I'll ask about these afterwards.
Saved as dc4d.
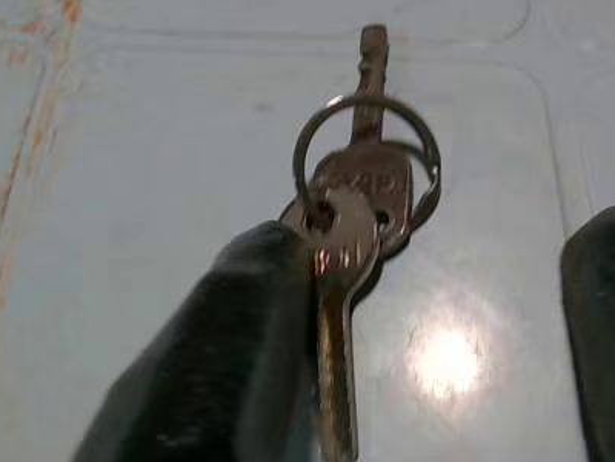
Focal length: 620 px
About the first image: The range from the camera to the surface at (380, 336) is 0.104 m.
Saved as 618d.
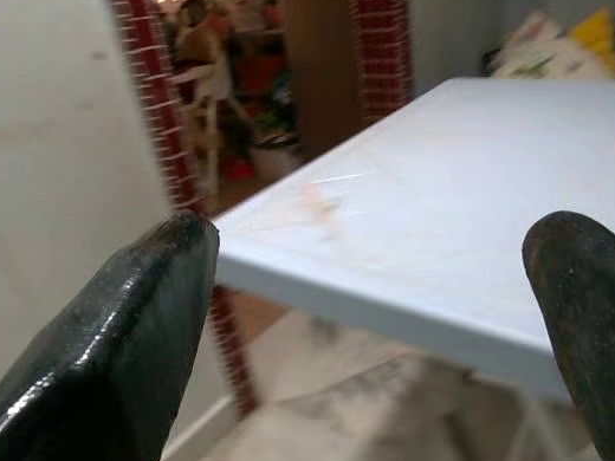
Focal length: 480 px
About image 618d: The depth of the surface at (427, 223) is 0.466 m.
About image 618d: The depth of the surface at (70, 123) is 0.818 m.
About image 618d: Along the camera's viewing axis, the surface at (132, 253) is 0.078 m out.
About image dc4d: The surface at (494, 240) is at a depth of 0.106 m.
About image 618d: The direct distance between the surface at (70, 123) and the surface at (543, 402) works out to 0.827 m.
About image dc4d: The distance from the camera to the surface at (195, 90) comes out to 0.133 m.
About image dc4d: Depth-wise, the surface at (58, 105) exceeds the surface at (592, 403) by 0.049 m.
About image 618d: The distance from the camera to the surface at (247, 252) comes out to 0.470 m.
